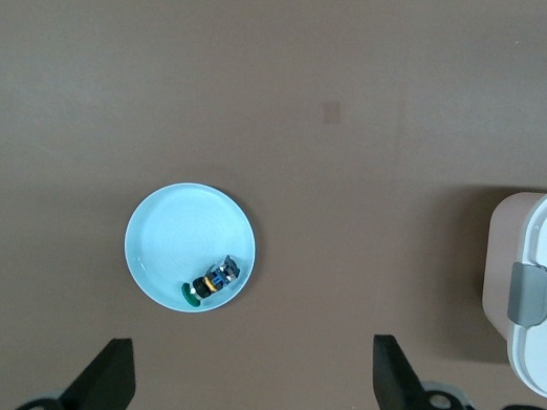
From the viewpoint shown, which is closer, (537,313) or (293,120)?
(537,313)

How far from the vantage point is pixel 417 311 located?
0.586 m

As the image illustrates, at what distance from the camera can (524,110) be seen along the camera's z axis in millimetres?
536

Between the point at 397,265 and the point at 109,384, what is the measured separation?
0.503 meters

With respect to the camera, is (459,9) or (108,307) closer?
(459,9)

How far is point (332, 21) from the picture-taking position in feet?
1.751

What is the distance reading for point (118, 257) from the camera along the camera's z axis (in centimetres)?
59.9

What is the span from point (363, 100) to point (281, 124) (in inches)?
4.57

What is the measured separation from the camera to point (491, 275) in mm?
525

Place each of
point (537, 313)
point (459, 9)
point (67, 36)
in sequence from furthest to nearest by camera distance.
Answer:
point (67, 36) → point (459, 9) → point (537, 313)

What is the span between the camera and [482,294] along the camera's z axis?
0.576m

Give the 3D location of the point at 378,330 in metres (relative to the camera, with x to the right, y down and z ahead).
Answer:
(0.154, 0.183, 0.593)

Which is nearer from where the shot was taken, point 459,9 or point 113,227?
point 459,9

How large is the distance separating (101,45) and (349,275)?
0.473 m

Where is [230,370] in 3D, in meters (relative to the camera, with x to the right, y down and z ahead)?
(-0.065, 0.247, 0.615)

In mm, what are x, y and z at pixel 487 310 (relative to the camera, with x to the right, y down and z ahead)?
(291, 144, 547)

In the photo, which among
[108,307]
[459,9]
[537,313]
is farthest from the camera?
[108,307]

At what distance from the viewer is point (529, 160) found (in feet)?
1.790

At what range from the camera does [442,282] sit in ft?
1.895

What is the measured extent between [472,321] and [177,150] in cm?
48.8

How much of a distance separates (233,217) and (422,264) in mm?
277

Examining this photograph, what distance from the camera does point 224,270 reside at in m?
0.562

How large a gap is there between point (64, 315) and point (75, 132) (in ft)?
0.894
